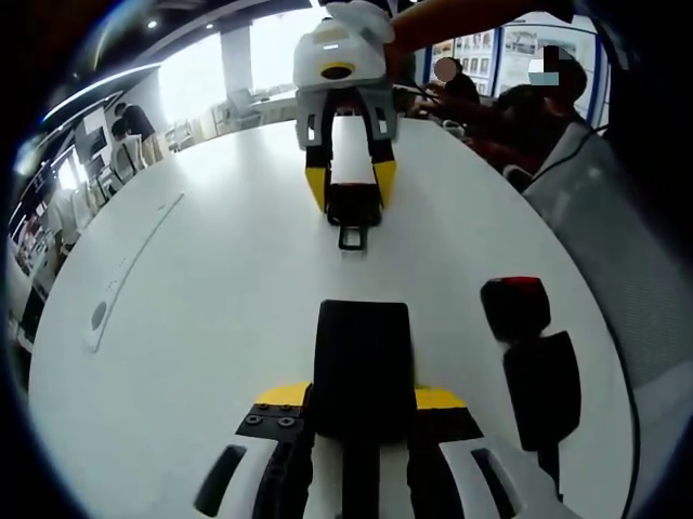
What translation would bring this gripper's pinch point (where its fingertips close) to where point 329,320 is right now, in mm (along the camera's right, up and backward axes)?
(-17, 36, -2)

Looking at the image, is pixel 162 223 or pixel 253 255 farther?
pixel 162 223

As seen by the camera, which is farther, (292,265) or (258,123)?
(258,123)

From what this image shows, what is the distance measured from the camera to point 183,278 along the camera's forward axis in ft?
0.596

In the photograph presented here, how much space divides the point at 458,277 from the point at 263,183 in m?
0.282

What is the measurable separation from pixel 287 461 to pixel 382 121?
0.243m

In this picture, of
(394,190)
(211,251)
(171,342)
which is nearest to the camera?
(171,342)

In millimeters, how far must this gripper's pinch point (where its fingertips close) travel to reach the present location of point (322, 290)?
82

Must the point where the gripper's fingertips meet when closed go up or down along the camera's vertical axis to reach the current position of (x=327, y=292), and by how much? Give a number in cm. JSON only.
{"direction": "up", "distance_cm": 4.6}

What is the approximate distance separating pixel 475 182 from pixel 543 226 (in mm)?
127

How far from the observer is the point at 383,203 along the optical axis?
21.9 centimetres

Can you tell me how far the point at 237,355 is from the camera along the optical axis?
0.139 meters

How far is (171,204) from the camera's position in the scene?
0.921ft

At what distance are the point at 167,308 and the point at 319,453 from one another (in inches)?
7.11

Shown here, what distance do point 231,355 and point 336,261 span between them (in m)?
0.114

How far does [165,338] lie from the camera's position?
140mm

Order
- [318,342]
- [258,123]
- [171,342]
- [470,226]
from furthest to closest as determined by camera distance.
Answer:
[258,123] > [470,226] > [171,342] > [318,342]

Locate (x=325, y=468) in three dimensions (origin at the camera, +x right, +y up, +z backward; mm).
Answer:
(-18, -110, -96)

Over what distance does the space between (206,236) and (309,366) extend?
0.195 meters

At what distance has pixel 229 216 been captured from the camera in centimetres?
24.2

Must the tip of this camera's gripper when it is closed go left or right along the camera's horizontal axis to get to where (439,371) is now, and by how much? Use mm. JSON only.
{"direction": "right", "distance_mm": 50}

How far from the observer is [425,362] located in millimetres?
139

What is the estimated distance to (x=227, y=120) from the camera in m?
2.648

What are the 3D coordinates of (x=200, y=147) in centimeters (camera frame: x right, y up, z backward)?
(-49.2, 40.8, -51.4)

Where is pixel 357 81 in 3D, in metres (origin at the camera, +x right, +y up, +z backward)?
(0.001, 0.173, -0.149)

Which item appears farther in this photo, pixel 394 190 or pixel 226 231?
pixel 394 190

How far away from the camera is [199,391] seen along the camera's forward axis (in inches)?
4.67
